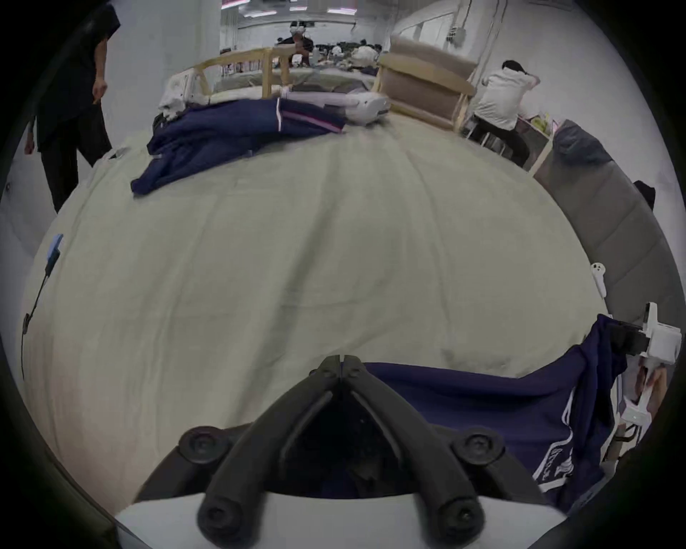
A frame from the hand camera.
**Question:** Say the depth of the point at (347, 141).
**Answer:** 0.286 metres

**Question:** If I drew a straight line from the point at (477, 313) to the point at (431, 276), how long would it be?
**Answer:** 0.056 metres

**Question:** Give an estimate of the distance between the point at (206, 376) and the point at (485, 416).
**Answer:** 0.202 metres

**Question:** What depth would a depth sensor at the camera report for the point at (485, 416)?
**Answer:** 0.105 metres

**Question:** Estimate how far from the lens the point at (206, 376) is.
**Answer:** 0.104 metres

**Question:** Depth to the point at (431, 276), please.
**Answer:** 0.167 metres

